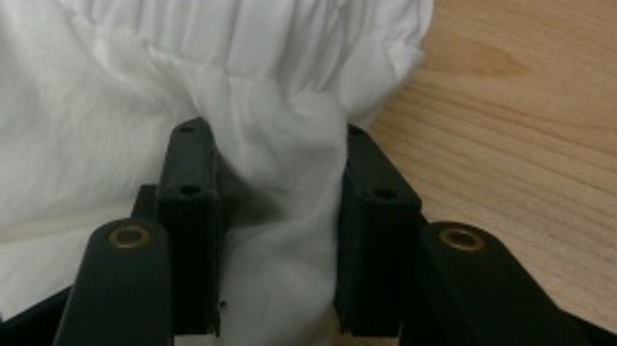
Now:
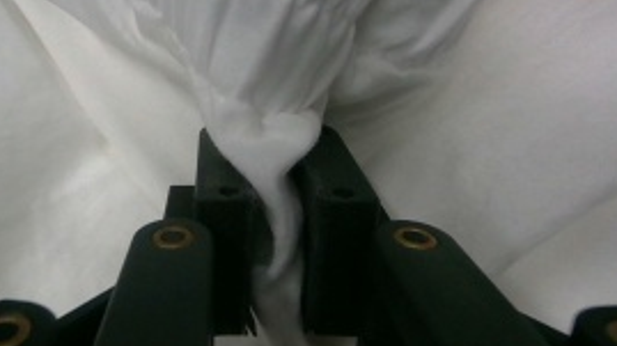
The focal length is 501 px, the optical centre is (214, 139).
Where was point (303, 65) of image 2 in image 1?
moved
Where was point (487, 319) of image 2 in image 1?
on the gripper
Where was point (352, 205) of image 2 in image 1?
on the gripper
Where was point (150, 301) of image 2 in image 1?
on the gripper
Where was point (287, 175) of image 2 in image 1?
moved
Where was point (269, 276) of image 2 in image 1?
moved
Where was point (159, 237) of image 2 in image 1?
on the gripper
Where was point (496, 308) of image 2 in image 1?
on the gripper
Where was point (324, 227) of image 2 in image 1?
on the gripper
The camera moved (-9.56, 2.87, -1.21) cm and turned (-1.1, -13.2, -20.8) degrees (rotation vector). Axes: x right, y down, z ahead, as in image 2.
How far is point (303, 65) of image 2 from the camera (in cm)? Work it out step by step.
Match in image 1: it moved, so can't triangulate
Depth by eye ≈ 9.2 cm
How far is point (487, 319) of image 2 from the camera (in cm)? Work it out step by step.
Match in image 1: it moves with the camera, so can't triangulate
Depth by eye ≈ 5.7 cm
